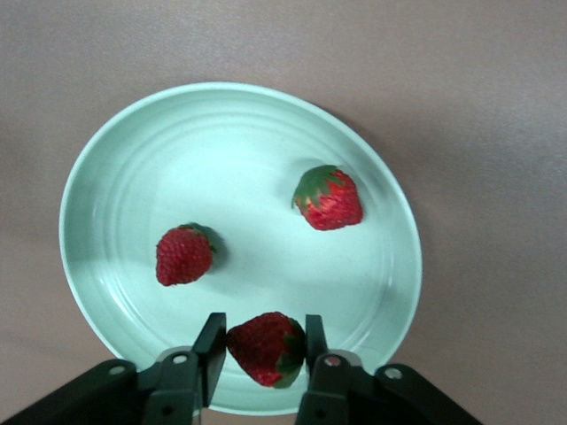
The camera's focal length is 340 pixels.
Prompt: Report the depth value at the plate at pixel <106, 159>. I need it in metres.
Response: That's 0.182 m.

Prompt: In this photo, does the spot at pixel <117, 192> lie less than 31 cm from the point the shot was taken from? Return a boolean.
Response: true

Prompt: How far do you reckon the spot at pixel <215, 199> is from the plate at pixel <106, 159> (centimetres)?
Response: The distance is about 6.1 cm.

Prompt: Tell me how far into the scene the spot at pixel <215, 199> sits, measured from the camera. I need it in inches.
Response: That's 7.7 in.

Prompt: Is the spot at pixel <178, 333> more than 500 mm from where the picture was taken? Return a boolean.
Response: false

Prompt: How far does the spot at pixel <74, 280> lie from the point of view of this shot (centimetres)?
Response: About 20.1 cm from the camera.

